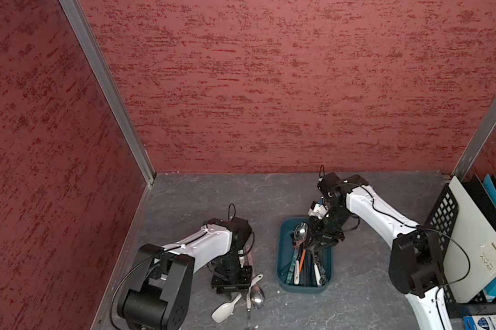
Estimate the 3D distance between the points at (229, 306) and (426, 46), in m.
0.905
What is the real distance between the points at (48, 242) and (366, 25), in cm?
94.5
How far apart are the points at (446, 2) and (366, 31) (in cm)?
19.8
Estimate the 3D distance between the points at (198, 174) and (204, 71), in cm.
41.8
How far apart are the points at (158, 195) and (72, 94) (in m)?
0.433
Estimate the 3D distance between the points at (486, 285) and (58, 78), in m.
1.148
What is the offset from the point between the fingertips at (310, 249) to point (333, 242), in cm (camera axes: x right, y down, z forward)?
5.9, -2.8, -5.7
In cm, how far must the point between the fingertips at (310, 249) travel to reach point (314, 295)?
13.2
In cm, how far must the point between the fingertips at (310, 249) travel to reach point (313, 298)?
14.0
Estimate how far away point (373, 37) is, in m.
0.865
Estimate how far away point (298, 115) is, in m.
1.056
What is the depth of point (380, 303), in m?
0.915
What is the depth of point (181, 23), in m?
0.838
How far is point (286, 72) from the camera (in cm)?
94.0
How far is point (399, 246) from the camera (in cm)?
60.7
